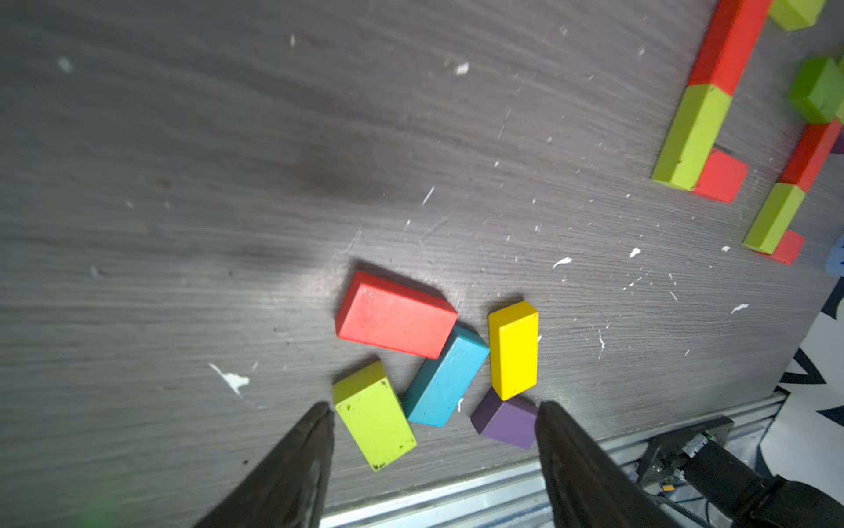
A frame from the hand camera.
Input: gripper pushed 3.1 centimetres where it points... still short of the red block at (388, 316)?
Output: Yes.
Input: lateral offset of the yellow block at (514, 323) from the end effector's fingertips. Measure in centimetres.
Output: Maybe 5.3 centimetres right.
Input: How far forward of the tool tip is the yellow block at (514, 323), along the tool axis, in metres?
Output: That'd be 0.084 metres.
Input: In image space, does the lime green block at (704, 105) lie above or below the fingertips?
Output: In the camera image, the lime green block at (704, 105) is above the fingertips.
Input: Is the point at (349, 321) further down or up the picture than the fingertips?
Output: The point at (349, 321) is further up in the picture.
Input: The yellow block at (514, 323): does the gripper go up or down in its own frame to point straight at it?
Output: For pointing at the yellow block at (514, 323), the required vertical shift in the gripper's frame is down.
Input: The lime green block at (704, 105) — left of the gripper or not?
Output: No.
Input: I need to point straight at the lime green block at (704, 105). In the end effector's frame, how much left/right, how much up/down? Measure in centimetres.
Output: It's 17.6 centimetres right and 8.3 centimetres up in the gripper's frame.
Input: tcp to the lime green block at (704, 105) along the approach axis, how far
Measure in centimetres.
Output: It's 14.5 centimetres.
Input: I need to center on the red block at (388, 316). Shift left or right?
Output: Left, judging by the image.
